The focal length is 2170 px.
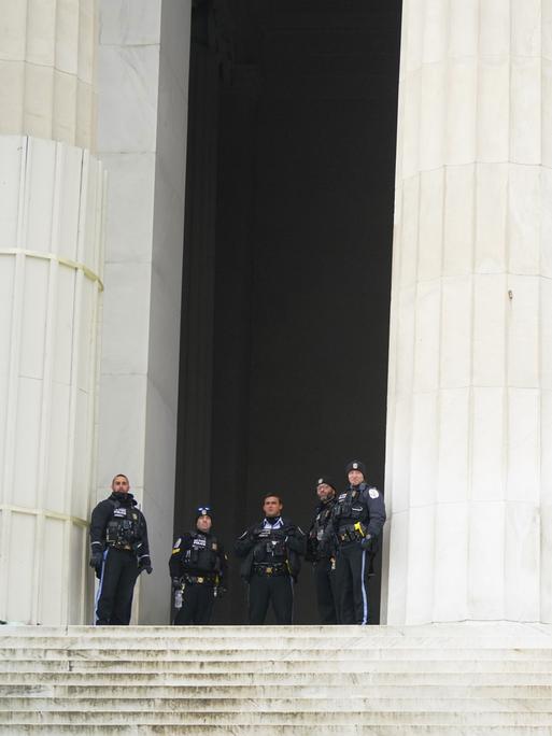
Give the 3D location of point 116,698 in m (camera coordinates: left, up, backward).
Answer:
(1.35, -2.81, -18.39)

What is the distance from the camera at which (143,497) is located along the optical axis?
2602cm

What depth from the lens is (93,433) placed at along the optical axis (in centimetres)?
2362

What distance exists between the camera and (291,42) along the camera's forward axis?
1622 inches

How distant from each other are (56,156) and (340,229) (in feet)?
57.4

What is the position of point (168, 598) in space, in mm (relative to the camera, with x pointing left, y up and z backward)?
(1338, -2871, -26938)

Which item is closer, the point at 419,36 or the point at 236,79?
the point at 419,36

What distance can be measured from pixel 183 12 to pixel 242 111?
36.9 ft

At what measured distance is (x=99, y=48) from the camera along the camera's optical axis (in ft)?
90.1

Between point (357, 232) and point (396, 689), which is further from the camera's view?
point (357, 232)

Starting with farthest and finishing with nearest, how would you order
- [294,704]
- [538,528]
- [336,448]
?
[336,448]
[538,528]
[294,704]

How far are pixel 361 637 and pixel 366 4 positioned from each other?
2277 cm

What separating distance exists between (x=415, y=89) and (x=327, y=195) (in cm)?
1648

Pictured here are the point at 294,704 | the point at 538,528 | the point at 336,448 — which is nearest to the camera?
the point at 294,704

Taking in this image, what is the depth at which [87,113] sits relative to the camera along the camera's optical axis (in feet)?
79.5

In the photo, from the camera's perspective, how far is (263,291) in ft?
132

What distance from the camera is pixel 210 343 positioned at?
121 ft

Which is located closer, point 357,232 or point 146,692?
point 146,692

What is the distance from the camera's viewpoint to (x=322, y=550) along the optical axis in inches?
931

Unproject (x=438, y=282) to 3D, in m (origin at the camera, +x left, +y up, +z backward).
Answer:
(-1.76, 0.93, -23.44)

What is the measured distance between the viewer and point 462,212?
23516mm

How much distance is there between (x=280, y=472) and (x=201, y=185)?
568cm

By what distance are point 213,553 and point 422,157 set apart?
5.06 meters
